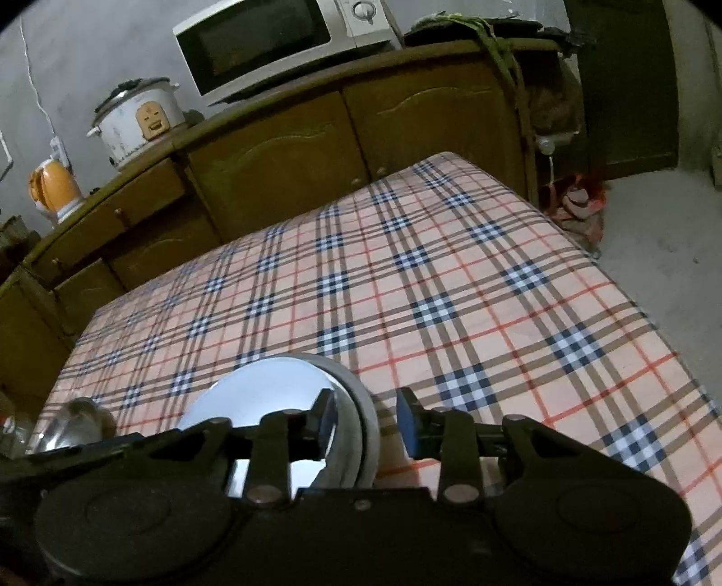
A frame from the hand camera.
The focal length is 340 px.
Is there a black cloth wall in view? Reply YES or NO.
NO
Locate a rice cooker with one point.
(136, 118)
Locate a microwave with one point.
(280, 40)
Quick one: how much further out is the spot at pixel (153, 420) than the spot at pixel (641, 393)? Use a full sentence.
The spot at pixel (153, 420) sits deeper in the scene than the spot at pixel (641, 393), by 138 millimetres.
